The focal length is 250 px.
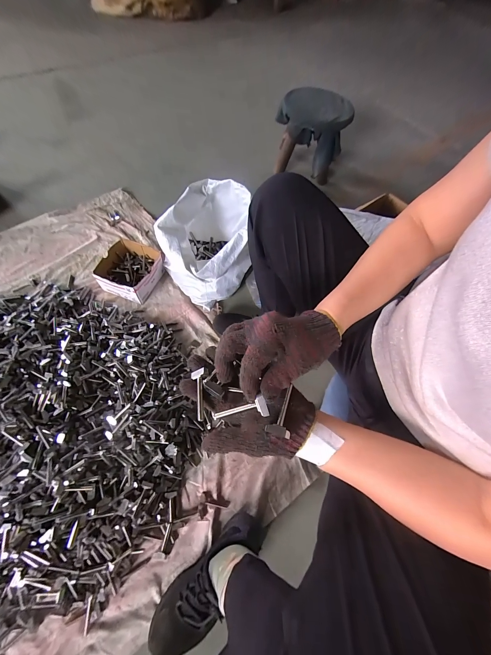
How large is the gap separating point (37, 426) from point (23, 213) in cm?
80.6

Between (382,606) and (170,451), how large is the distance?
1.382 feet

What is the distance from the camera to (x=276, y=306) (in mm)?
541

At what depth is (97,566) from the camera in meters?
0.467

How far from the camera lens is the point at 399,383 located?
295 mm

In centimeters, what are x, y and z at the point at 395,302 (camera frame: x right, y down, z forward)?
(21.5, -3.6, 36.2)

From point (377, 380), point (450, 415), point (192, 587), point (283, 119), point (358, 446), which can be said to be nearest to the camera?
point (450, 415)

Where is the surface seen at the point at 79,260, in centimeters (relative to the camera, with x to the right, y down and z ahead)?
(-51.9, -20.9, 79.3)

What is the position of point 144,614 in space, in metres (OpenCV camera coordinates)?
(-0.183, 0.521, 0.459)

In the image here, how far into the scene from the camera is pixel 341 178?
1106 millimetres

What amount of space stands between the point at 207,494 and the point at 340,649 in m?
0.368

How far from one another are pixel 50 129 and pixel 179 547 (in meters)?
1.590

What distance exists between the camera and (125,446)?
54.2cm

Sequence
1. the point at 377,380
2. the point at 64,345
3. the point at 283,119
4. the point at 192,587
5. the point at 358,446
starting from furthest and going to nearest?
the point at 283,119 → the point at 64,345 → the point at 192,587 → the point at 377,380 → the point at 358,446

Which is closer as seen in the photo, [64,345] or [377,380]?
[377,380]

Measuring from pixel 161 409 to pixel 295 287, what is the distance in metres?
0.407

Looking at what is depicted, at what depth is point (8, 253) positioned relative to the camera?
2.582ft

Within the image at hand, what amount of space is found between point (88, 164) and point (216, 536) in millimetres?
1324

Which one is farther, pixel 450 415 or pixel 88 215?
pixel 88 215

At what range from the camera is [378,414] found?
330 mm

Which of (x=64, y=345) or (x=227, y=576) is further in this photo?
(x=64, y=345)

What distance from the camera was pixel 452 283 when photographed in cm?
20.1

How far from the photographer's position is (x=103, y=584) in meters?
0.463
